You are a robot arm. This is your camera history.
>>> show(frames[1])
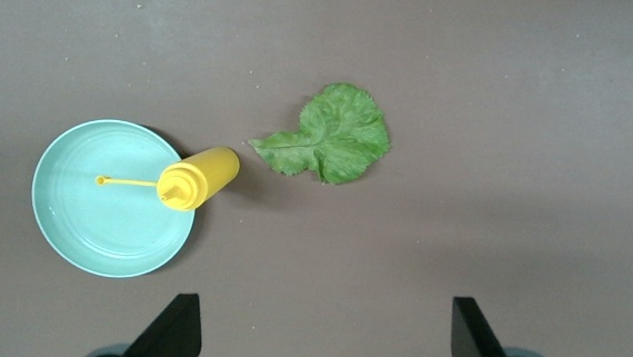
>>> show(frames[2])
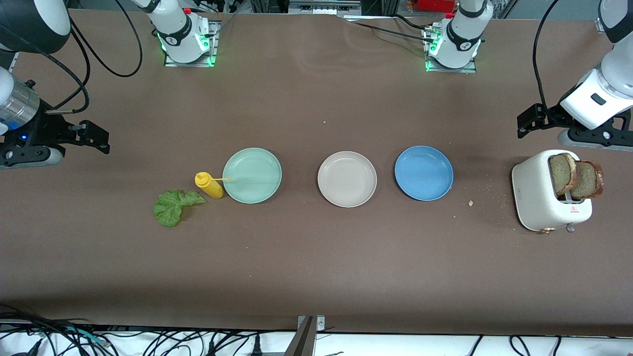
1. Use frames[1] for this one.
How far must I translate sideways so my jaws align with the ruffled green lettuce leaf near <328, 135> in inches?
0.9 in left.
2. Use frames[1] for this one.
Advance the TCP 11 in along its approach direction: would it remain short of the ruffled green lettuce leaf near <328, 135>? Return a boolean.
True
